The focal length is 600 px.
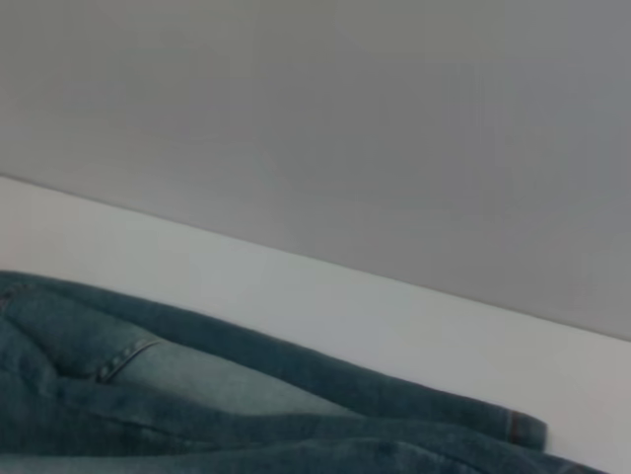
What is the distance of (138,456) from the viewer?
10.74 inches

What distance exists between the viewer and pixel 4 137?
53.5 cm

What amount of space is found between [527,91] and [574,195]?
59 mm

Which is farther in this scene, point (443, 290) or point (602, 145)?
point (443, 290)

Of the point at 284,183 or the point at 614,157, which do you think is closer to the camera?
the point at 614,157

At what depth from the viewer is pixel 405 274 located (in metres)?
0.388

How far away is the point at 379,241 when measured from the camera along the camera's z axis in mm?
384

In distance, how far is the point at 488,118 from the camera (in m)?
0.296

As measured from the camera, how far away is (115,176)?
49.4 centimetres

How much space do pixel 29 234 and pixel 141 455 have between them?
294mm

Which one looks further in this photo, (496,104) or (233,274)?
(233,274)

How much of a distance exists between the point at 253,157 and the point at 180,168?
0.076m

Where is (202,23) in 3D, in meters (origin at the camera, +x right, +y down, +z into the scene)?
(-0.070, -0.127, 0.354)

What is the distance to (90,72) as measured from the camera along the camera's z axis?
0.432 meters

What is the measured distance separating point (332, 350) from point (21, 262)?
0.272 meters

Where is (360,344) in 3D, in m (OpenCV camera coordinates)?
(0.022, 0.062, 0.352)

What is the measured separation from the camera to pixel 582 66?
0.854 feet
